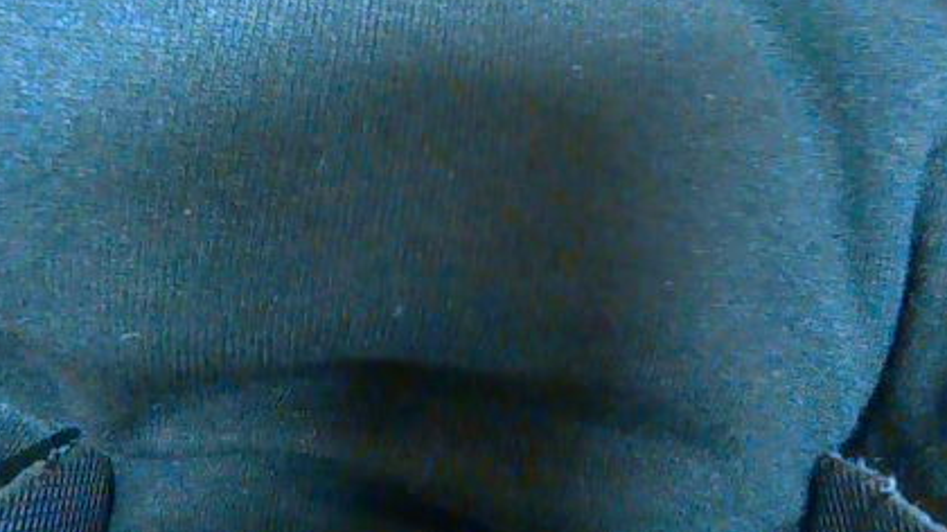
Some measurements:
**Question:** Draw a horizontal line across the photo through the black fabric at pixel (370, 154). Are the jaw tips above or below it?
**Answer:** below

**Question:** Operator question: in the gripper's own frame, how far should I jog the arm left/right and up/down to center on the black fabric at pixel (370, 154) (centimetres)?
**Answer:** 1.0 left, 3.8 up

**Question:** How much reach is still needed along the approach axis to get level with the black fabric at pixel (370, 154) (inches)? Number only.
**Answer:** 0.7

